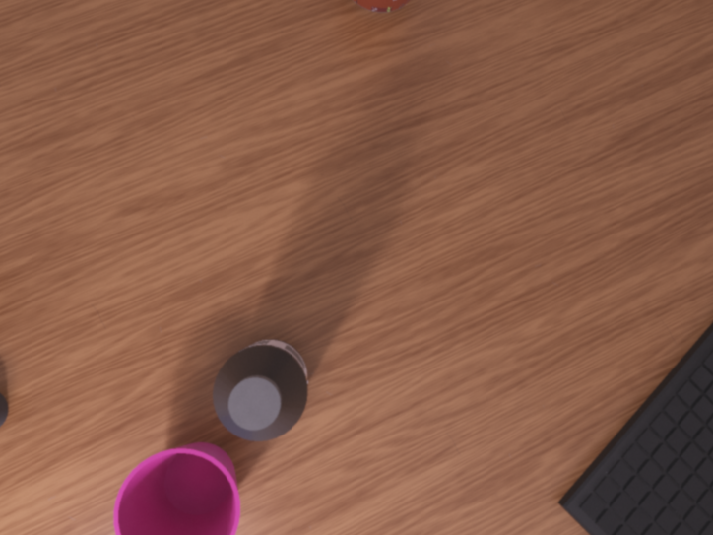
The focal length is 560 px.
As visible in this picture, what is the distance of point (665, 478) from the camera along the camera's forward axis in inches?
19.31

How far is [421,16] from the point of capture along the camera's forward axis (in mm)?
525

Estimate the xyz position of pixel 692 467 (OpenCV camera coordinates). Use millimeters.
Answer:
(295, 175, 494)

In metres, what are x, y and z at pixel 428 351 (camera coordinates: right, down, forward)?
(0.064, 0.074, 0.498)

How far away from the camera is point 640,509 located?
19.25 inches

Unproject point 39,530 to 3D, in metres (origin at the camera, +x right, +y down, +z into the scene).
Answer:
(-0.253, 0.210, 0.457)

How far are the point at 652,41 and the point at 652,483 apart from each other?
0.414 metres

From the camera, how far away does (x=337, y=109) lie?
1.671ft

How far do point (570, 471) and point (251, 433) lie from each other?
0.301 m

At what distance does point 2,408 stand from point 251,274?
22.1 cm

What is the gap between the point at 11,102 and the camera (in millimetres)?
483

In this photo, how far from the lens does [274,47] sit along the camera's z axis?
0.509 meters

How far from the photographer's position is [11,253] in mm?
473

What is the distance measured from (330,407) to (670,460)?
0.301 m

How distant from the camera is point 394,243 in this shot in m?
0.503

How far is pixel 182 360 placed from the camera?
478 mm
